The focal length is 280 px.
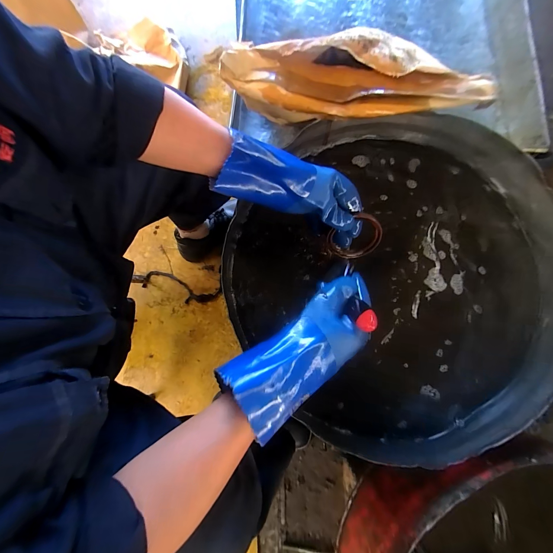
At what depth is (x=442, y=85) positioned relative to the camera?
1.259ft

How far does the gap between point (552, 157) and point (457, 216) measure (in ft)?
1.625

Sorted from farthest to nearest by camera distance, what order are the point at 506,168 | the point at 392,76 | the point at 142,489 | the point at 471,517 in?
1. the point at 506,168
2. the point at 471,517
3. the point at 392,76
4. the point at 142,489

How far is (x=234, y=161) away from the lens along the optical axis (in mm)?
335

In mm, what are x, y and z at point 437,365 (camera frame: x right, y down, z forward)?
(279, 155, 483)

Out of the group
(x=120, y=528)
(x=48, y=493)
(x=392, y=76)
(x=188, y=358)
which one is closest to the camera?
(x=48, y=493)

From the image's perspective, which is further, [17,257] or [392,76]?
[392,76]

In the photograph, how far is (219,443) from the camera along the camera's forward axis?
0.258 metres

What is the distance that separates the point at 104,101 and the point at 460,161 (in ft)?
1.927

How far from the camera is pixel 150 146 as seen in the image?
33.1cm

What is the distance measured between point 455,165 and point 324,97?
0.315m

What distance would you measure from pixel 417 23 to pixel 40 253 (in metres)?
1.081

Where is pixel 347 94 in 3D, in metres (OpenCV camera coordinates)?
(0.100, -0.257, 0.391)

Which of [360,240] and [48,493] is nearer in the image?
[48,493]

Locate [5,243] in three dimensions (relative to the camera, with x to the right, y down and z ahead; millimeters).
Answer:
(-199, -24, 204)

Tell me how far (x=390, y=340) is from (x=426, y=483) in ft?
0.709

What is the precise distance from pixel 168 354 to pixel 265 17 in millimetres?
1021

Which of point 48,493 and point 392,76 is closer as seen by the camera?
point 48,493

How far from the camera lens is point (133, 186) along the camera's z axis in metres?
0.386

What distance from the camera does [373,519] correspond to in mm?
448

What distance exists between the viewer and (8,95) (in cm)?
19.9

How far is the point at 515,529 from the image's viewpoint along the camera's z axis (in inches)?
17.76

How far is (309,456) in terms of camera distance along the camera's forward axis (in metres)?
0.713
